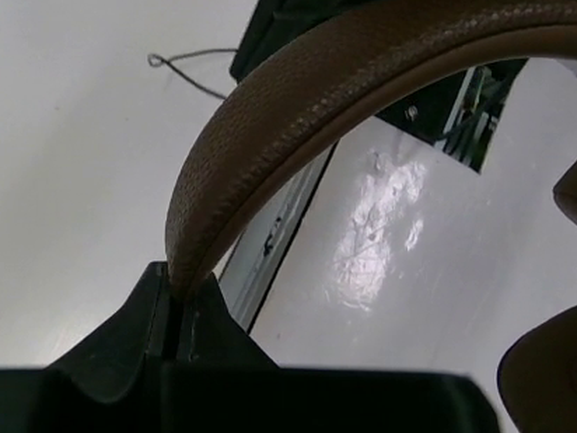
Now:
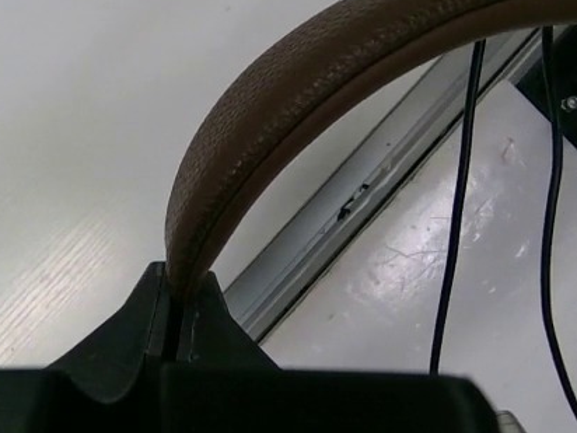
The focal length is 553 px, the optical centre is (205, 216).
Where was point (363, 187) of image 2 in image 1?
[277, 221]
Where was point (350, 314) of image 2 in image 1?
[295, 329]
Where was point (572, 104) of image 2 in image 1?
[412, 112]
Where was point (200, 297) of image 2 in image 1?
on the gripper
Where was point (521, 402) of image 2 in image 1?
[453, 358]
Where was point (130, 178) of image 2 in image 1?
[88, 273]
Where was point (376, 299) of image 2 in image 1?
[311, 310]
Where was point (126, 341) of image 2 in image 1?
on the gripper
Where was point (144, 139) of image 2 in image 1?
[90, 239]
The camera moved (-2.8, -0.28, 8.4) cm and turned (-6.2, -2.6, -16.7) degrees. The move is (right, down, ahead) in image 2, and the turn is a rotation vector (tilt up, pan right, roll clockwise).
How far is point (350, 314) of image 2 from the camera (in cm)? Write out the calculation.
Same point in image 1: (295, 329)
Lens distortion: small
With the camera's turn undone = (295, 329) rotated by (6.2, 2.6, 16.7) degrees = (291, 293)
Disparity in x = 291 - 350 = -59 px
Pixels from centre = 291 - 205 = 86 px
Depth = (focal length * move right - pixels from centre * move ahead) / disparity = (553 * (-2.8) - 86 * 8.4) / (-59) = (-1548.4 - 722.4) / (-59) = -2270.8 / (-59) = 38.5 cm
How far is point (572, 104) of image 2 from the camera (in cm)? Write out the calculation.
Same point in image 1: (412, 112)
Lens distortion: small
With the camera's turn undone = (412, 112) rotated by (6.2, 2.6, 16.7) degrees = (477, 118)
Disparity in x = 477 - 572 = -95 px
Pixels from centre = 477 - 205 = 272 px
Depth = (focal length * move right - pixels from centre * move ahead) / disparity = (553 * (-2.8) - 272 * 8.4) / (-95) = (-1548.4 - 2284.8) / (-95) = -3833.2 / (-95) = 40.3 cm
